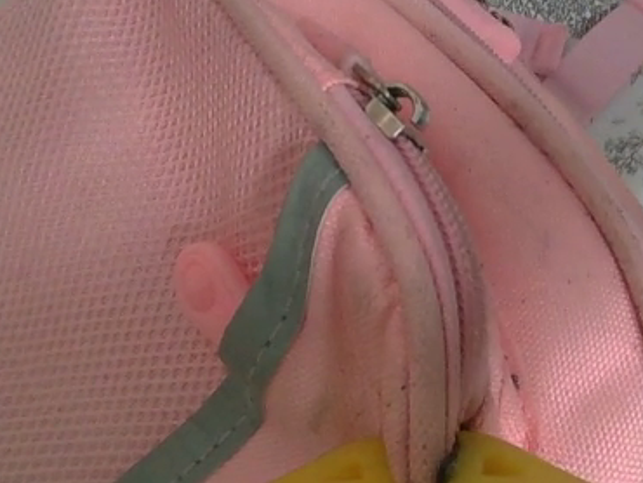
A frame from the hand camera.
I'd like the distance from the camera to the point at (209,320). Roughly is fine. ~13 cm
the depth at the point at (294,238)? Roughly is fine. ~11 cm
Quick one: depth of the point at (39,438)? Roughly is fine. ~14 cm
